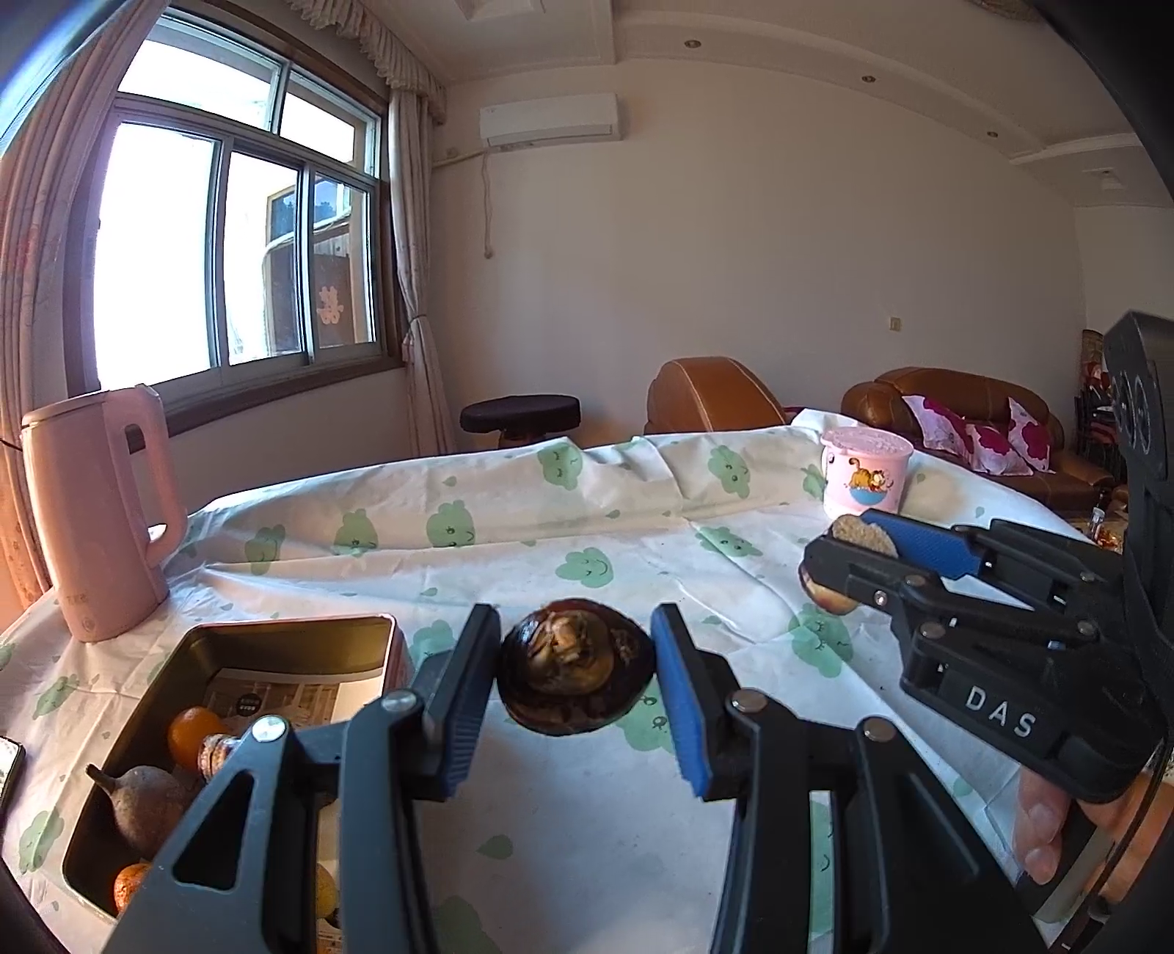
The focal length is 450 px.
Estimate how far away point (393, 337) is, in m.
2.103
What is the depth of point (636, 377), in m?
2.432
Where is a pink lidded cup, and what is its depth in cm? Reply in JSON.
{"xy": [866, 474], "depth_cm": 36.0}
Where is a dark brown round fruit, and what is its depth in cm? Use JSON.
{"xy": [577, 679], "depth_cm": 10.0}
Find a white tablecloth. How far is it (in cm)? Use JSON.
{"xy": [514, 529], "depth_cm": 39.9}
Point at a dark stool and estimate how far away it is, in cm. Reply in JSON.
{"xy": [522, 415], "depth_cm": 201.3}
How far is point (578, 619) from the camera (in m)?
0.108
